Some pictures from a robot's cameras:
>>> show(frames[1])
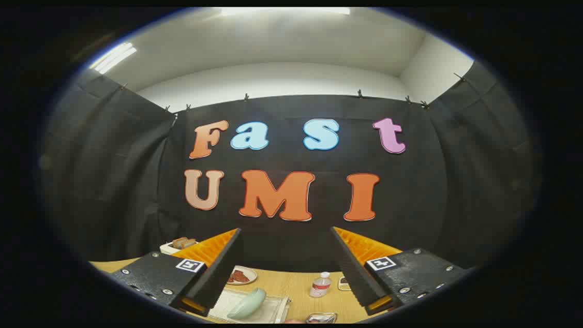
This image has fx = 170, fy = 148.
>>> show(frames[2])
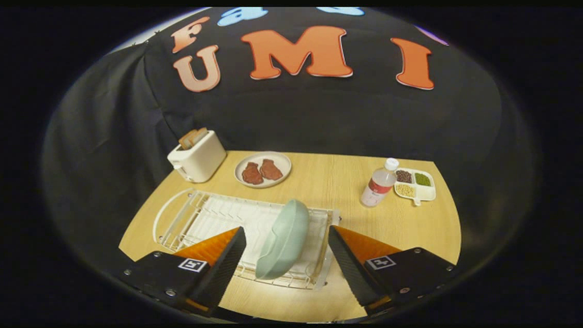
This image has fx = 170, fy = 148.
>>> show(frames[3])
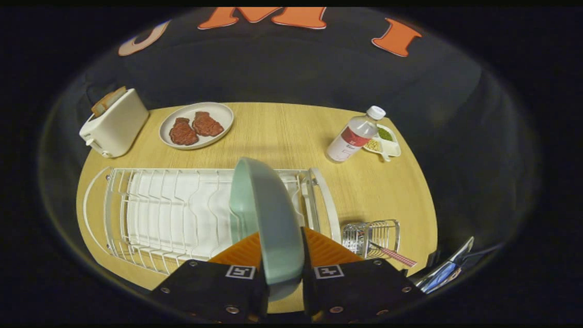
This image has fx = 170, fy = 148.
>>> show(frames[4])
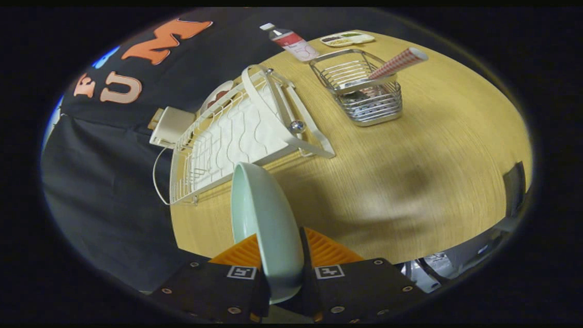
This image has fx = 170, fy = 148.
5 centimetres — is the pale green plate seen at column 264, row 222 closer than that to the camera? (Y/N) N
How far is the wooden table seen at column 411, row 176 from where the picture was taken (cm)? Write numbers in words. Seventeen centimetres
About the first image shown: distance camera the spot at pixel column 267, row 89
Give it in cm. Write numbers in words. One hundred twenty centimetres
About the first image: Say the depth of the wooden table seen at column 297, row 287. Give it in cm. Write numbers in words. Forty-four centimetres
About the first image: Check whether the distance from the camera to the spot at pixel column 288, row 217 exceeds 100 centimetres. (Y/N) N
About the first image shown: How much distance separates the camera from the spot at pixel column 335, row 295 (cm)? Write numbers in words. Thirty-seven centimetres
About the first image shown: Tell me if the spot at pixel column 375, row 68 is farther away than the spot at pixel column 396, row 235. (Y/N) Y
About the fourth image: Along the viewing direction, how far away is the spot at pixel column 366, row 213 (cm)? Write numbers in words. Nineteen centimetres
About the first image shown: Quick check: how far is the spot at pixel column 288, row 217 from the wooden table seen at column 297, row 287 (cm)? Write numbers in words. Thirty-four centimetres
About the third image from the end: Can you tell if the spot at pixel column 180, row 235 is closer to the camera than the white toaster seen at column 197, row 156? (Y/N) Y
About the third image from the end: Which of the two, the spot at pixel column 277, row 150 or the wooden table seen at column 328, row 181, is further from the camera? The spot at pixel column 277, row 150
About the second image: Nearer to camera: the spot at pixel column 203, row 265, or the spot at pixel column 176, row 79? The spot at pixel column 203, row 265
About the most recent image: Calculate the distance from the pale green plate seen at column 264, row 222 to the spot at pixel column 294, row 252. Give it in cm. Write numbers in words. Three centimetres
